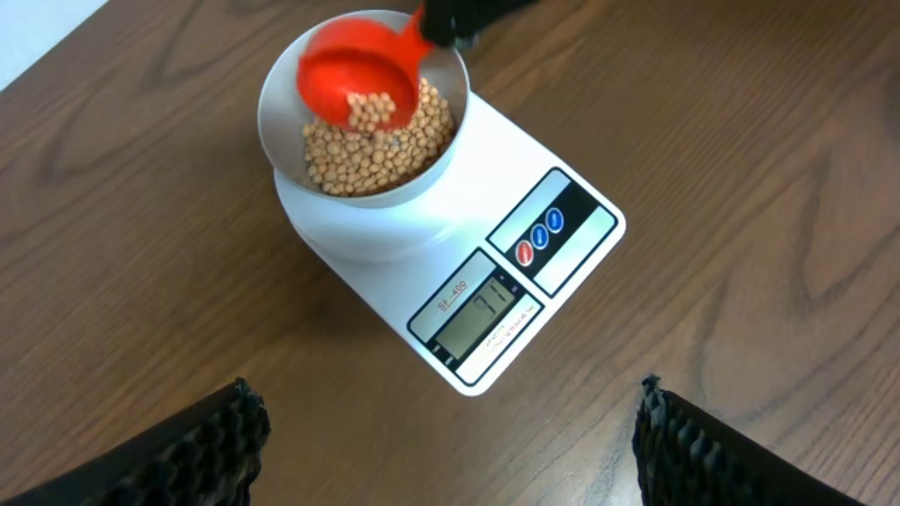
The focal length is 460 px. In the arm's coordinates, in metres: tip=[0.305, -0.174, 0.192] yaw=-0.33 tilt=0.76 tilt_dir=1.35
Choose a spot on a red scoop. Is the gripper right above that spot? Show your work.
Red scoop: pixel (360, 58)
Where the gripper would land: (484, 399)
Gap right in the picture ≈ -0.055 m
Gap up in the picture ≈ 0.162 m
Picture right, in the arm's axes = (cos(yaw), sin(yaw)) = (cos(-0.33), sin(-0.33)) = (0.946, -0.324)
Picture up, in the arm's axes = (-sin(yaw), cos(yaw)) = (0.324, 0.946)
Move = gap right × picture right + gap up × picture up = -0.055 × (0.946, -0.324) + 0.162 × (0.324, 0.946) = (0.000, 0.171) m
Goal = tip + move = (0.305, -0.174) + (0.000, 0.171) = (0.305, -0.003) m
Distance to move = √(0.000² + 0.171²) = 0.171 m
Lined up (within 0.02 m)? 0.171 ≥ 0.02, so no
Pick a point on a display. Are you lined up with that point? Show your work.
Display: pixel (480, 314)
Where the gripper would land: (484, 399)
Gap right in the picture ≈ -0.001 m
Gap up in the picture ≈ 0.050 m
Picture right, in the arm's axes = (cos(yaw), sin(yaw)) = (cos(-0.33), sin(-0.33)) = (0.946, -0.324)
Picture up, in the arm's axes = (-sin(yaw), cos(yaw)) = (0.324, 0.946)
Move = gap right × picture right + gap up × picture up = -0.001 × (0.946, -0.324) + 0.050 × (0.324, 0.946) = (0.015, 0.048) m
Goal = tip + move = (0.305, -0.174) + (0.015, 0.048) = (0.320, -0.126) m
Distance to move = √(0.015² + 0.048²) = 0.050 m
Lined up (within 0.02 m)? 0.050 ≥ 0.02, so no
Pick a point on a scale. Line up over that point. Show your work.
Scale: pixel (467, 260)
Where the gripper would land: (484, 399)
Gap right in the picture ≈ -0.009 m
Gap up in the picture ≈ 0.082 m
Picture right, in the arm's axes = (cos(yaw), sin(yaw)) = (cos(-0.33), sin(-0.33)) = (0.946, -0.324)
Picture up, in the arm's axes = (-sin(yaw), cos(yaw)) = (0.324, 0.946)
Move = gap right × picture right + gap up × picture up = -0.009 × (0.946, -0.324) + 0.082 × (0.324, 0.946) = (0.018, 0.080) m
Goal = tip + move = (0.305, -0.174) + (0.018, 0.080) = (0.323, -0.094) m
Distance to move = √(0.018² + 0.080²) = 0.082 m
Lined up before the move (within 0.02 m)? 0.082 ≥ 0.02, so no
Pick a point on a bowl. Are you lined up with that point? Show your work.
Bowl: pixel (283, 114)
Where the gripper would land: (484, 399)
Gap right in the picture ≈ -0.114 m
Gap up in the picture ≈ 0.160 m
Picture right, in the arm's axes = (cos(yaw), sin(yaw)) = (cos(-0.33), sin(-0.33)) = (0.946, -0.324)
Picture up, in the arm's axes = (-sin(yaw), cos(yaw)) = (0.324, 0.946)
Move = gap right × picture right + gap up × picture up = -0.114 × (0.946, -0.324) + 0.160 × (0.324, 0.946) = (-0.056, 0.188) m
Goal = tip + move = (0.305, -0.174) + (-0.056, 0.188) = (0.249, 0.014) m
Distance to move = √((-0.056)² + 0.188²) = 0.196 m
Lined up (within 0.02 m)? 0.196 ≥ 0.02, so no
